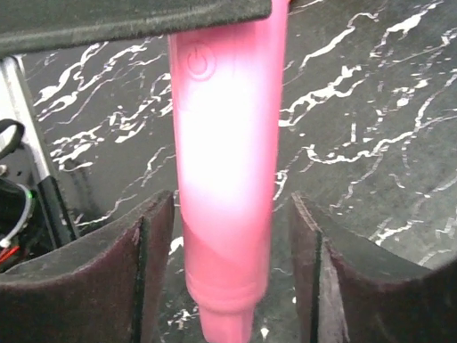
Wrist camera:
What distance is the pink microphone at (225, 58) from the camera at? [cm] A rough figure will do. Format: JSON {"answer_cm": 10}
